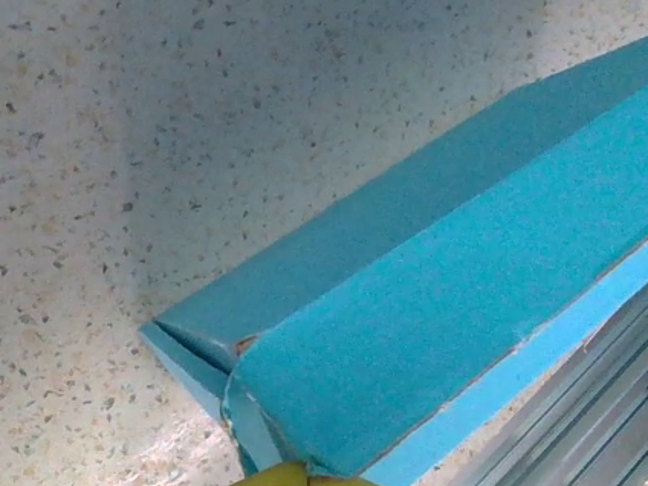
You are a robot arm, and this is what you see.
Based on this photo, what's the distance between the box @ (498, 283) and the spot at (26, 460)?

6.8 inches

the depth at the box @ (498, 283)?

4.3 inches

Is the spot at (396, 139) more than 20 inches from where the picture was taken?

no

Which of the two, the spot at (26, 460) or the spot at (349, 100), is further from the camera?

the spot at (349, 100)

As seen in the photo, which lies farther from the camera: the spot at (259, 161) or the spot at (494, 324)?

the spot at (259, 161)

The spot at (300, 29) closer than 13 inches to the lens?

yes

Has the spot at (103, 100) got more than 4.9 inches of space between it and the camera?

yes

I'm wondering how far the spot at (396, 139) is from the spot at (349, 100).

1.1 inches

